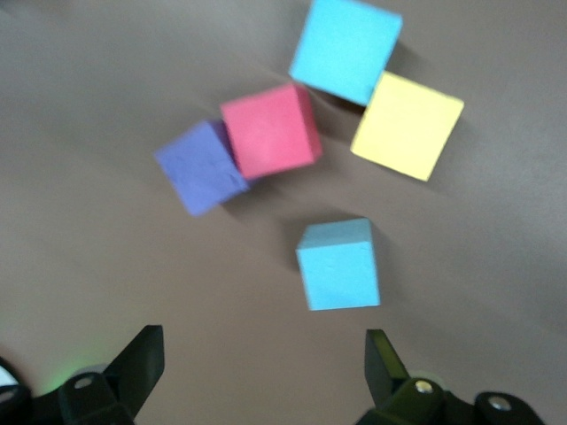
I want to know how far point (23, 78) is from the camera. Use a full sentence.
Point (23, 78) is at a depth of 35.6 centimetres.
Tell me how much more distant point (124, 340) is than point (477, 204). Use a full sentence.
Measured from the camera, point (124, 340) sits behind point (477, 204) by 13.1 centimetres.
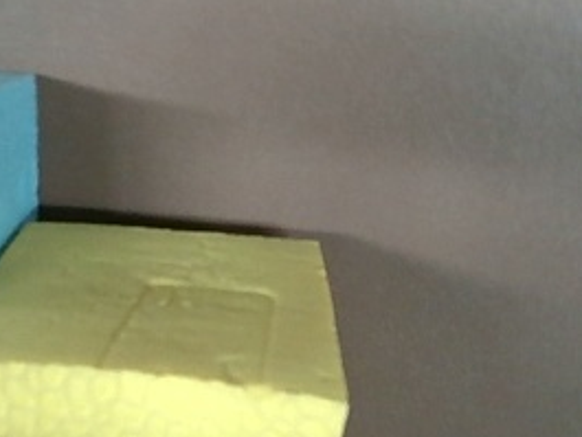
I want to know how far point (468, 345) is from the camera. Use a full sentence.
Point (468, 345) is at a depth of 19.4 centimetres.
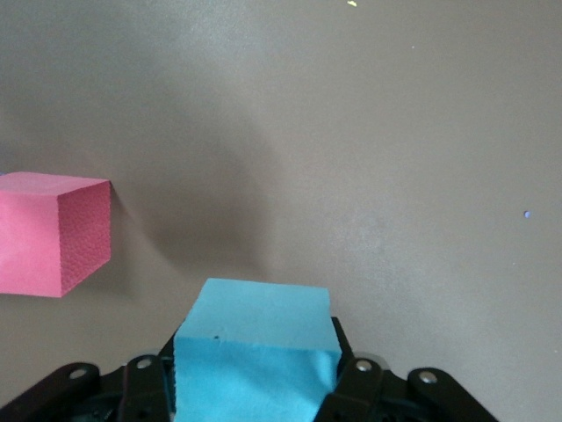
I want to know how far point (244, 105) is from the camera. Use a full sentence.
Point (244, 105) is at a depth of 22.7 centimetres.
